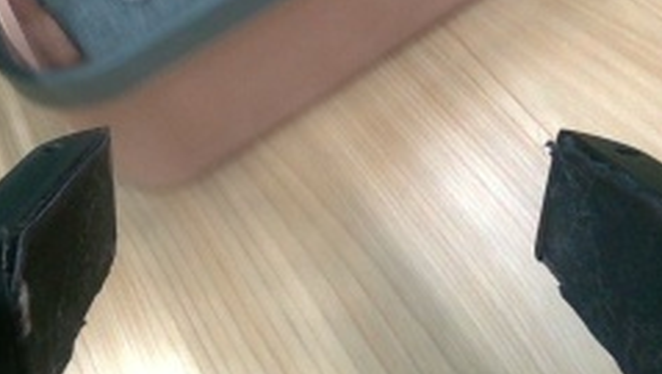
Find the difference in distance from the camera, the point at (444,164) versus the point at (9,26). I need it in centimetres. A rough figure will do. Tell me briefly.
5cm, approximately.
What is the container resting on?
A wood-grain surface.
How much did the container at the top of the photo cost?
The photo can't show what the container cost, so I can't tell.
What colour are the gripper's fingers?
The gripper's fingers are black.
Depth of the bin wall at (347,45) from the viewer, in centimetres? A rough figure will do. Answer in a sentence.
Its depth is about 25cm.
